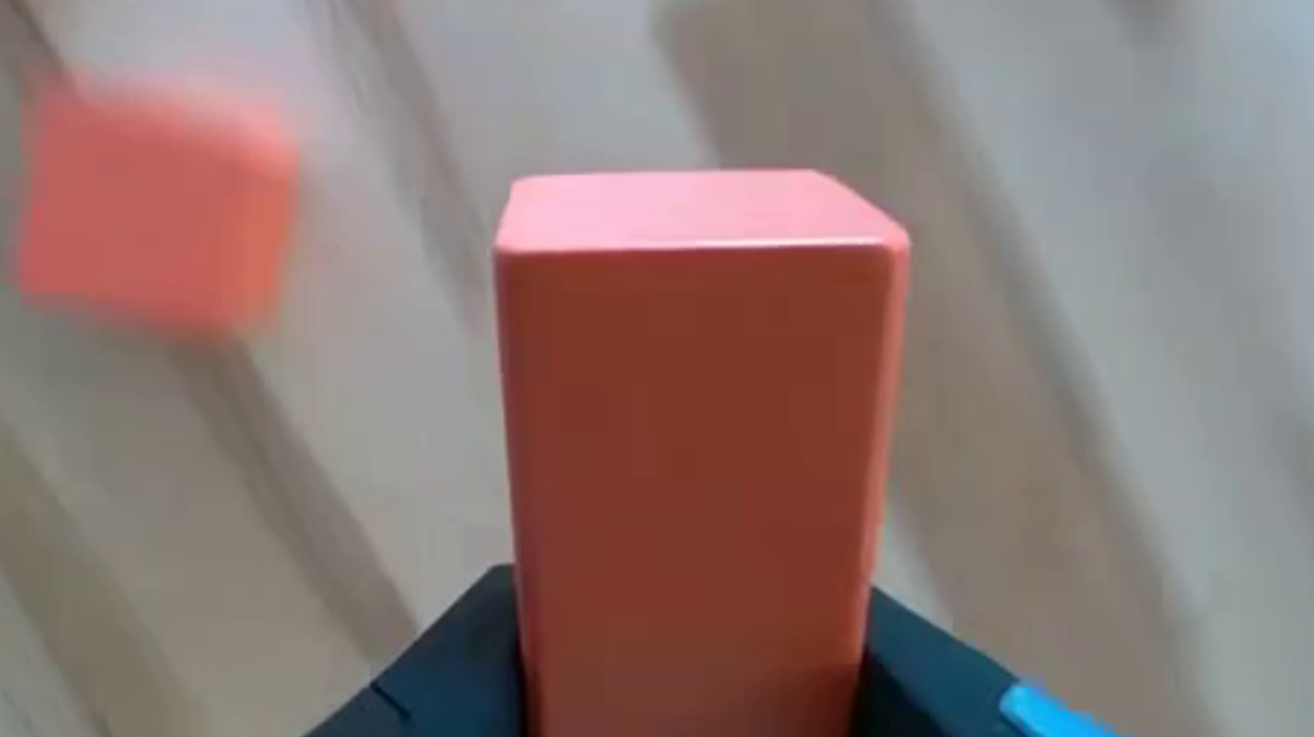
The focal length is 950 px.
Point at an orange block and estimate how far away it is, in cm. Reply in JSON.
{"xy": [703, 286], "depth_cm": 6.6}
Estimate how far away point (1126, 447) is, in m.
0.182
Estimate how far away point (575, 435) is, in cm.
7.0
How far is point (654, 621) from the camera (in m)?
0.077
